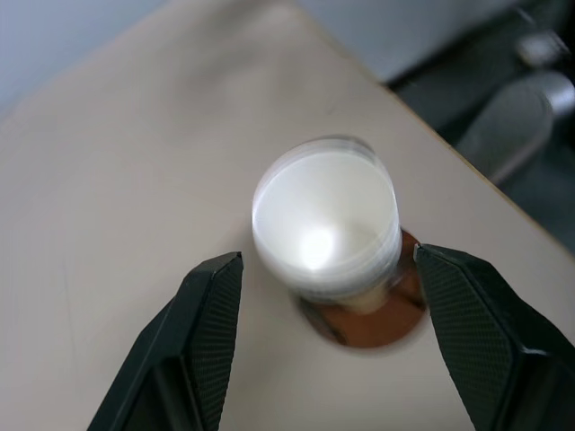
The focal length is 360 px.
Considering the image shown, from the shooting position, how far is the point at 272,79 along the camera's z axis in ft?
1.24

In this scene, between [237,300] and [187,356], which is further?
[237,300]

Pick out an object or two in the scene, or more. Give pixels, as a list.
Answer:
- cups (325,220)

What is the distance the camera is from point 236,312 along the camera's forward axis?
0.10 m

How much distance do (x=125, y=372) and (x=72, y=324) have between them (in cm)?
34.0

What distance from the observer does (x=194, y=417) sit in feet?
0.22

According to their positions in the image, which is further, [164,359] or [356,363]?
[356,363]

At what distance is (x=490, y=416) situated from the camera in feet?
0.22

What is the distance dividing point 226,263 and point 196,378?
1.19 inches

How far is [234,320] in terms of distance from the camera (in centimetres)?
9.3

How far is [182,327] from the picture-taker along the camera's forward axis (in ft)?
0.22

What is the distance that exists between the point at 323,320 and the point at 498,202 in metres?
0.15

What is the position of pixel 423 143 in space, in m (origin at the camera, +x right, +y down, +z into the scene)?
(0.113, -0.061, 0.292)

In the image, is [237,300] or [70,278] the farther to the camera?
[70,278]

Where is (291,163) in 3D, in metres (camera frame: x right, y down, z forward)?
(0.002, -0.031, 0.204)

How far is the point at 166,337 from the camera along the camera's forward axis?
0.07 metres

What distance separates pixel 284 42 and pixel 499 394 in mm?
404

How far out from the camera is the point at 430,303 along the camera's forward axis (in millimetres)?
95
